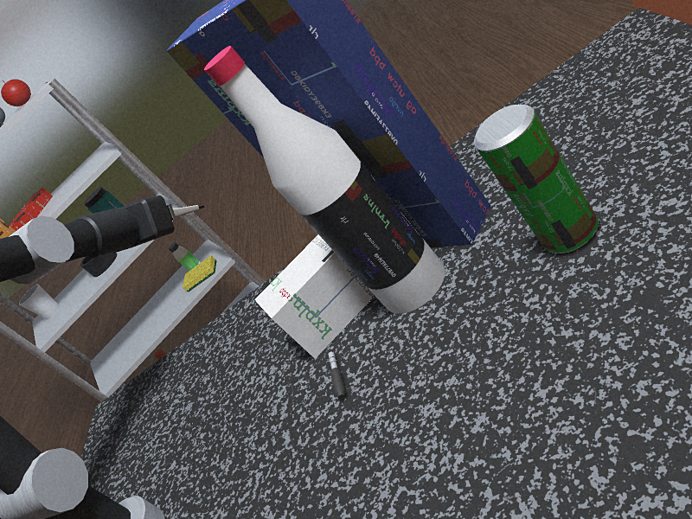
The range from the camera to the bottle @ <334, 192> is 22 inches.
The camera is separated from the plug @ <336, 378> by 25 inches.
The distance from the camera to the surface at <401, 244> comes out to 24 inches.
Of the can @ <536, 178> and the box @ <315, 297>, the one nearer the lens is the can.
